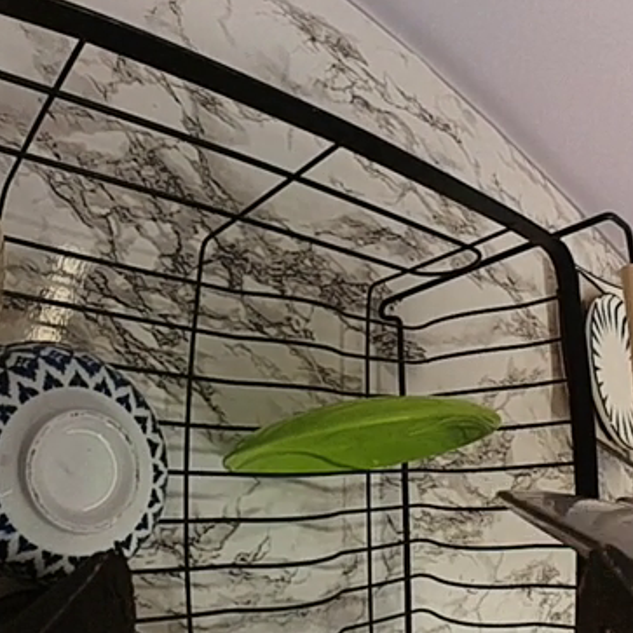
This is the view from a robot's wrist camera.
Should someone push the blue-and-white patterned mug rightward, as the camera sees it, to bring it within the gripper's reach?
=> yes
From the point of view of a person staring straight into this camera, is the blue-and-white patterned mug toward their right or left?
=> right
